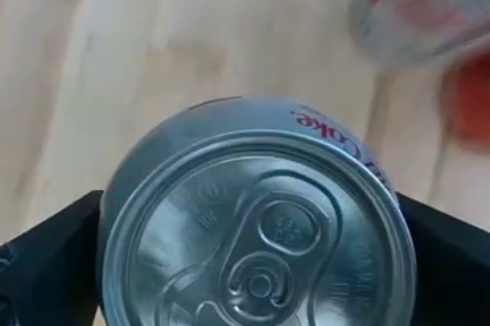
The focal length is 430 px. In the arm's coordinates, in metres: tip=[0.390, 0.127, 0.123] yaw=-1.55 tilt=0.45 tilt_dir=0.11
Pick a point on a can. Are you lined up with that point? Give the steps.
Can: at (258, 255)
Going straight down, the gripper lands at: (247, 214)
Gap right in the picture ≈ 0.001 m
Gap up in the picture ≈ -0.006 m
Picture right, in the arm's axes = (cos(yaw), sin(yaw)) = (cos(-1.55), sin(-1.55)) = (0.021, -1.000)
Picture up, in the arm's axes = (-sin(yaw), cos(yaw)) = (1.000, 0.021)
Move = gap right × picture right + gap up × picture up = 0.001 × (0.021, -1.000) + (-0.006) × (1.000, 0.021) = (-0.006, -0.001) m
New position = tip + move = (0.390, 0.127) + (-0.006, -0.001) = (0.384, 0.126) m
Length of the move = √((-0.006)² + (-0.001)²) = 0.006 m
Lined up (within 0.02 m)? 0.006 < 0.02, so yes
